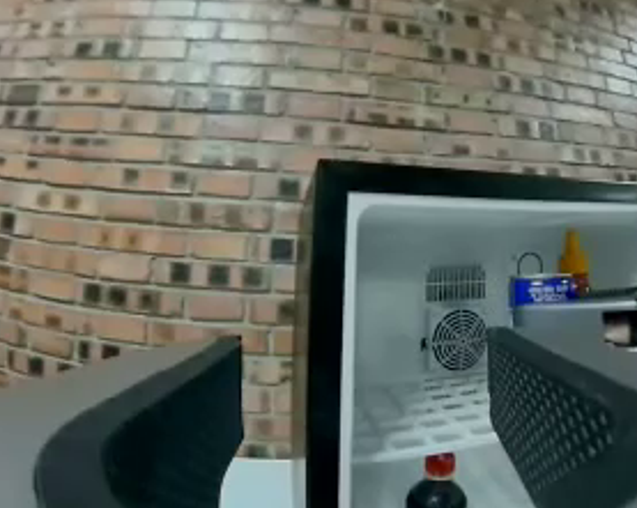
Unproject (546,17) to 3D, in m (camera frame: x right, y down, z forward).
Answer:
(0.695, -0.701, 0.753)

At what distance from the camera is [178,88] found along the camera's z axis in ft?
2.318

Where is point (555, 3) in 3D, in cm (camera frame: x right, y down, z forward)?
(75.4, -77.3, 75.5)

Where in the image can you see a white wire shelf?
(424, 414)

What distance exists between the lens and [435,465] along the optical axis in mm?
324

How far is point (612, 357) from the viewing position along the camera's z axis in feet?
0.207

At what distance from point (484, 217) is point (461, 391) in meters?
0.232

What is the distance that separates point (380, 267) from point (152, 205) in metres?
0.512

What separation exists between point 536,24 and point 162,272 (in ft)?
3.926

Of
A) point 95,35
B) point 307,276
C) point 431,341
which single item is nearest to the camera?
point 307,276

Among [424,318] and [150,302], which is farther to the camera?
[150,302]

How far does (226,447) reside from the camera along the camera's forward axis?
9.2cm

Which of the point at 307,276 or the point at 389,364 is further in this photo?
the point at 389,364

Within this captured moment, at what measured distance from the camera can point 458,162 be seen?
734 mm

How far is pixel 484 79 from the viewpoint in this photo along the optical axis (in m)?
0.739

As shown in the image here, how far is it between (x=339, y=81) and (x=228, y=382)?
2.493 feet

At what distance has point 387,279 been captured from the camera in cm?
44.7

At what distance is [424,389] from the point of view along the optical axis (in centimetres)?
41.2
